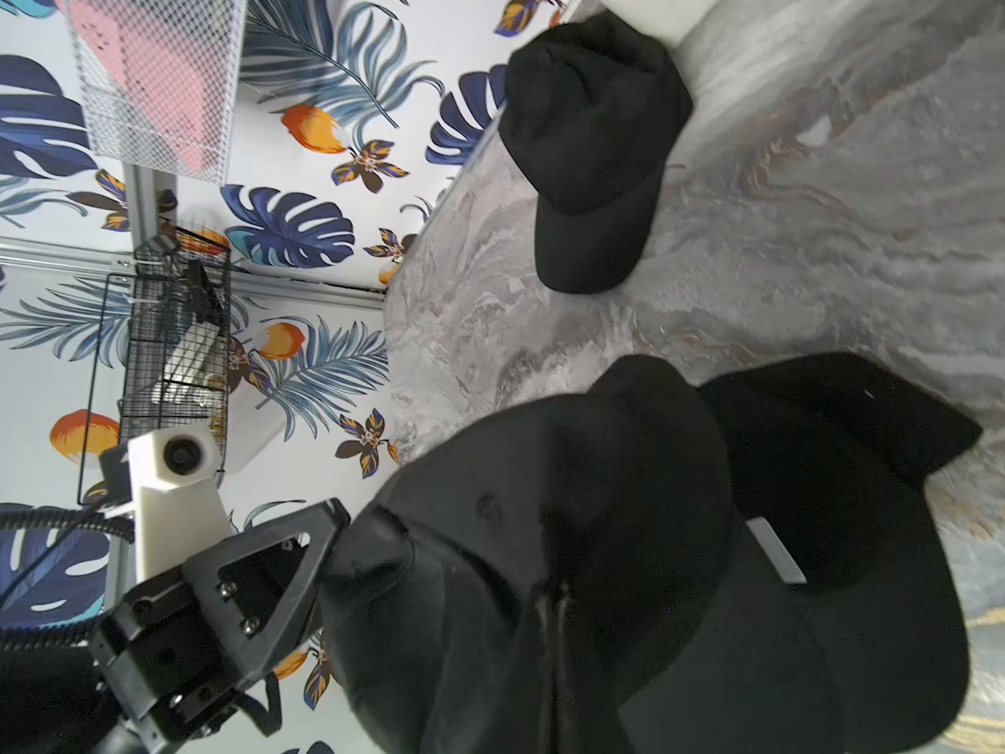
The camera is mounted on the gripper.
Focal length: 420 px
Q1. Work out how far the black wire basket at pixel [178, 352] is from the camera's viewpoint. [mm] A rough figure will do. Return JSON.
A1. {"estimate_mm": 596}

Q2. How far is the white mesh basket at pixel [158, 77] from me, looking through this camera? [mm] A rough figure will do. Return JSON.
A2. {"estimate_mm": 382}

